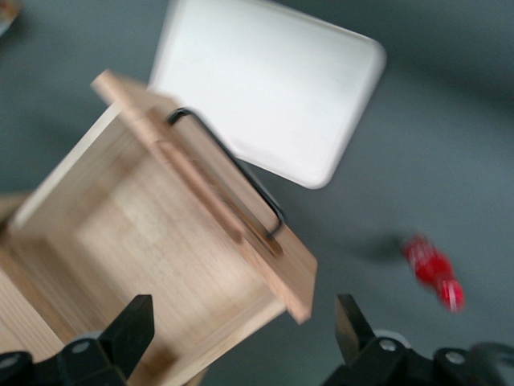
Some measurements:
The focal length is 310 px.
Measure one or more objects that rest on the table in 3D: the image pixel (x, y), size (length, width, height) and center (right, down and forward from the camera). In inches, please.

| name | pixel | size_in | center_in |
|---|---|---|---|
| red bottle | [431, 267] | [2.1, 1.9, 7.2] | [10.1, 4.0, 18.2] |

